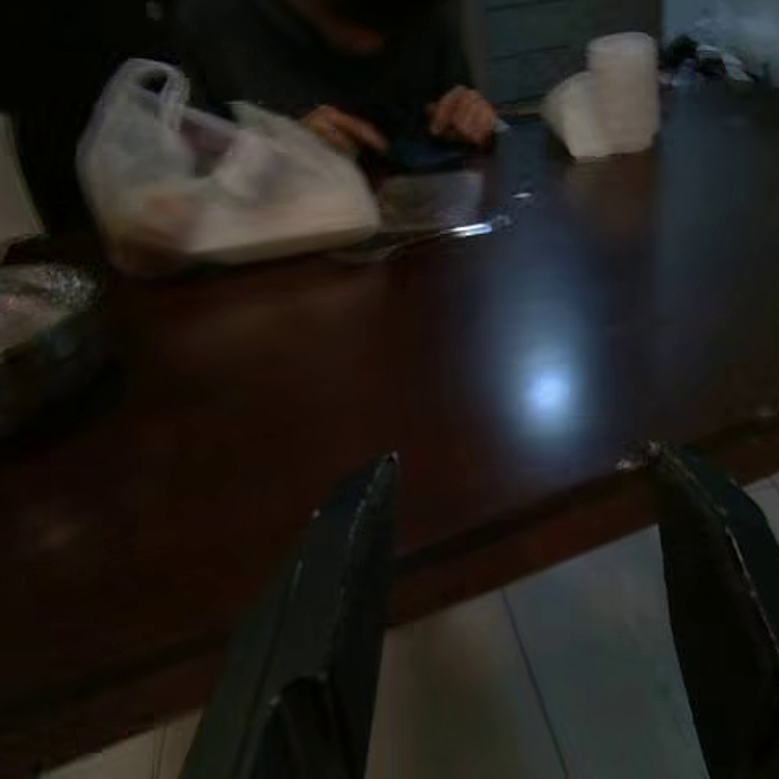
### I'm curious how wide the white plastic bag at column 185, row 185 is. Round it.
0.25 m

